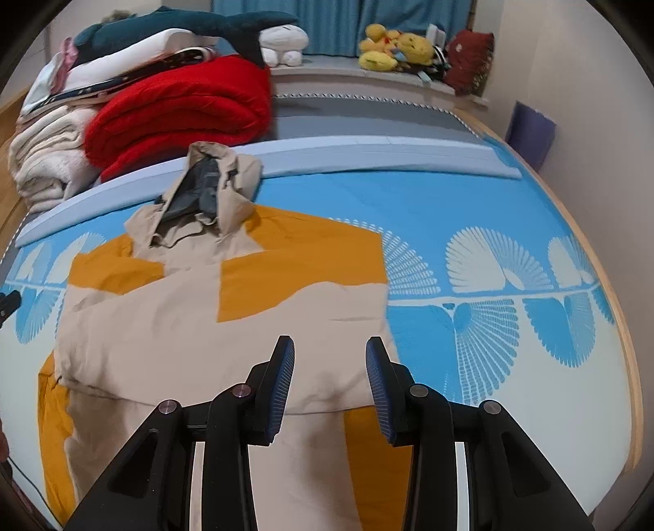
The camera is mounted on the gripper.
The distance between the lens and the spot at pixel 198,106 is 41.5 cm.
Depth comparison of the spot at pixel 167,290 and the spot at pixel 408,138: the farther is the spot at pixel 408,138.
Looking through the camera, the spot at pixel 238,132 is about 51.0 cm away.
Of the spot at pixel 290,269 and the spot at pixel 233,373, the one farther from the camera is the spot at pixel 290,269.
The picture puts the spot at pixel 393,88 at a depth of 80.6 cm.
